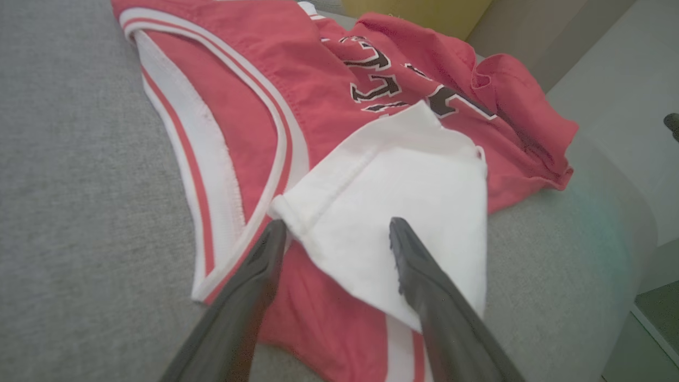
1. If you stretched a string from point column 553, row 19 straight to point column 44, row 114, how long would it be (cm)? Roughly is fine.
83 centimetres
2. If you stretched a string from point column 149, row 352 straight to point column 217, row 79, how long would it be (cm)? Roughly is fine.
11 centimetres
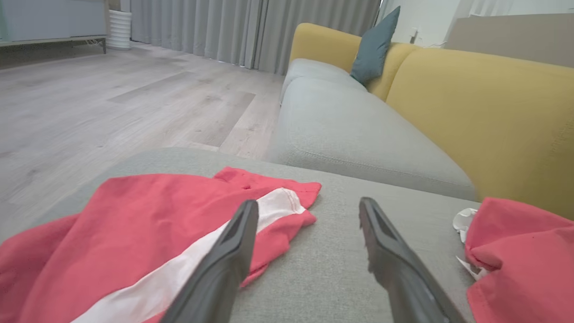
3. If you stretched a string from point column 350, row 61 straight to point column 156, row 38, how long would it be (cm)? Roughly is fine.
255 centimetres
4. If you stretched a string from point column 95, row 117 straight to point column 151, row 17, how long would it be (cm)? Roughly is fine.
277 centimetres
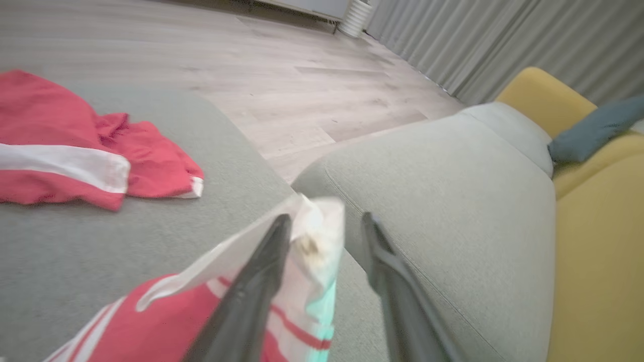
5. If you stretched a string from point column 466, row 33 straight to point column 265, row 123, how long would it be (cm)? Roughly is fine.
300 centimetres
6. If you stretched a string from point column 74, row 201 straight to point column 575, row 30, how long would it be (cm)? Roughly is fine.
370 centimetres
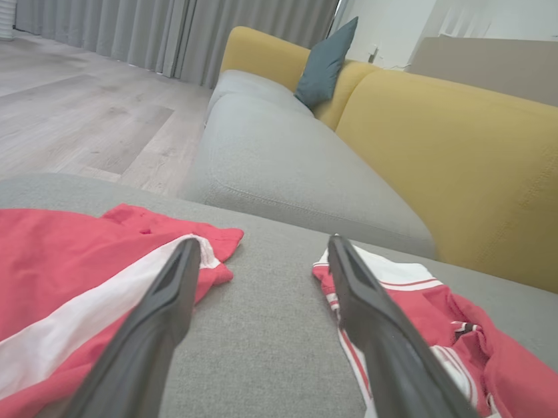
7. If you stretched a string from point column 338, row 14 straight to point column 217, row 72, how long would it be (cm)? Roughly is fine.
135 centimetres
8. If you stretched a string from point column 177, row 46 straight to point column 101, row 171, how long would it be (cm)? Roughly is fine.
264 centimetres
